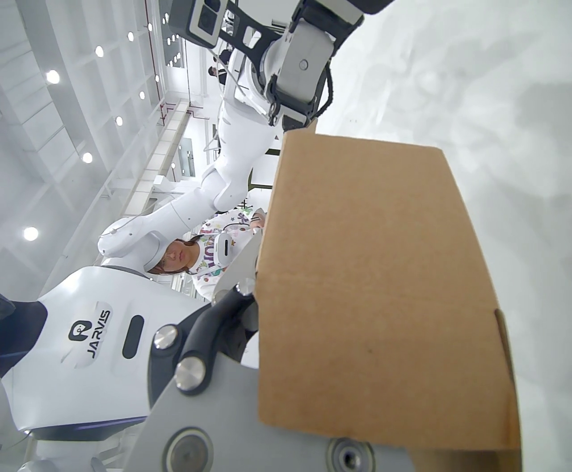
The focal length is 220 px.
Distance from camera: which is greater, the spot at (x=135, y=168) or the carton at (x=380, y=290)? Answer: the spot at (x=135, y=168)
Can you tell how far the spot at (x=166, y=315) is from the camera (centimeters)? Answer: 39.7cm
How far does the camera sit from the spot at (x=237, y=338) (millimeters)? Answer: 73mm
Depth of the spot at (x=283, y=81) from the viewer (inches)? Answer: 7.6in
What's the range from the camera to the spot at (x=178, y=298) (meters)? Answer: 0.443m
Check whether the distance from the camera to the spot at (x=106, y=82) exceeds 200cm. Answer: yes
